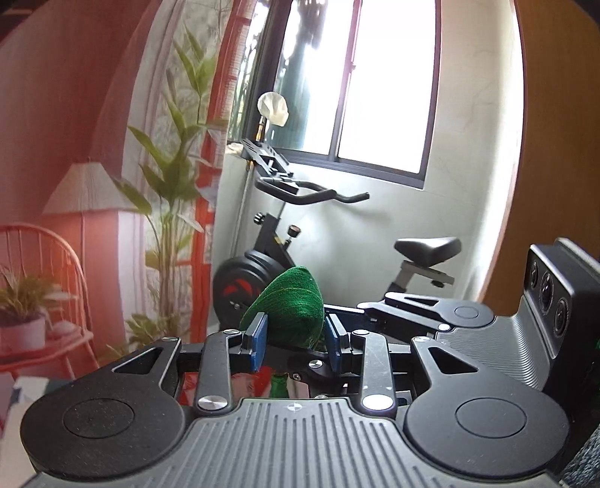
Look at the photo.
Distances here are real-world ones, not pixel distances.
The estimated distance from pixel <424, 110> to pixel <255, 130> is ninety-five centimetres.
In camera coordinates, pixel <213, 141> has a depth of eighty-five centimetres.
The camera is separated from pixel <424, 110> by one hundred fifteen centimetres.
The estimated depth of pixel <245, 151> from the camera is one hundred ten centimetres.
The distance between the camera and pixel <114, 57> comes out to forty-six centimetres.
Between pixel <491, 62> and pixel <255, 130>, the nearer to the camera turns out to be pixel <491, 62>.
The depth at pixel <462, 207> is one hundred one centimetres.
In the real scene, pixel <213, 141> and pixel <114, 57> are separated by forty-five centimetres, point to point.
